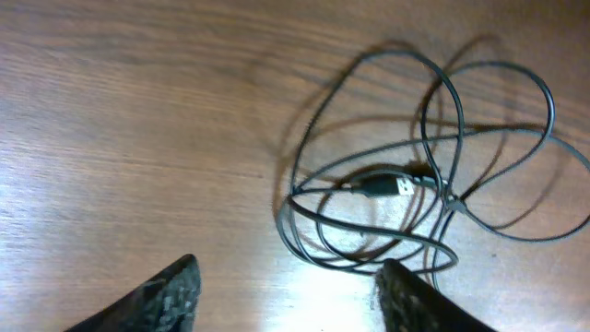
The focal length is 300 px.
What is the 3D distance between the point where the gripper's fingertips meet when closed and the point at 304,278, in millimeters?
181

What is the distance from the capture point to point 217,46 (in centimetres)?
17.7

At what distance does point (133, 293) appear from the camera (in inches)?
2.65

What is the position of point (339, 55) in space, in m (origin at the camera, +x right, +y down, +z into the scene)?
(0.028, -0.071, 0.193)

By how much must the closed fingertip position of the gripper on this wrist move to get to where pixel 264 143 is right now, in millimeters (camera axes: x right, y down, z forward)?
(-21, -50, 111)

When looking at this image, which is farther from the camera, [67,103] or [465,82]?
[465,82]

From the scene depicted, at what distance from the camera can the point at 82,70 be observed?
0.168 m

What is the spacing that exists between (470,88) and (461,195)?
9.3 centimetres

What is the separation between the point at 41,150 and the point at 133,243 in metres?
0.083

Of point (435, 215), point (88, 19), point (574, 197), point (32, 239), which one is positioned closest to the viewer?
point (88, 19)

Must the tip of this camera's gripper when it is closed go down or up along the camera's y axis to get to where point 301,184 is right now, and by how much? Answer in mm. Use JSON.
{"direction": "up", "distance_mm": 20}

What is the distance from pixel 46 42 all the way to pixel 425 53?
227 millimetres

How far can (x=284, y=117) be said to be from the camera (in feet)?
0.663

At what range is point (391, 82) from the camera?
0.679 ft

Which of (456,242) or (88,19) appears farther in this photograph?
(456,242)

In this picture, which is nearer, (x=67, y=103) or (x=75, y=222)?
(x=67, y=103)

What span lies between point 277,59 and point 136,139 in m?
0.102

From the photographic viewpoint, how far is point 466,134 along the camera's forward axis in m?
0.236

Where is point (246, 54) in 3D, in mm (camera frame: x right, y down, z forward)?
(-30, -68, 182)

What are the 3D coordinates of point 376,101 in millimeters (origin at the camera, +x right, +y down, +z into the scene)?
(57, -45, 211)

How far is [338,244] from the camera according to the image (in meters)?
0.256

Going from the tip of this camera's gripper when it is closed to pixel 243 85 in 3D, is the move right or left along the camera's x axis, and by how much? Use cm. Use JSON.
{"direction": "left", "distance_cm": 3.2}

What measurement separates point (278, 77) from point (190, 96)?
5.6 centimetres

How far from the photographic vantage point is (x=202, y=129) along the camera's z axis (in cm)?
19.4

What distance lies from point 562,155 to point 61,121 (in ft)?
1.282

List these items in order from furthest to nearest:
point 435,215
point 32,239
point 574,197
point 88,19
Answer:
point 574,197 → point 435,215 → point 32,239 → point 88,19

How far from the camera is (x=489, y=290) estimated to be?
0.326m
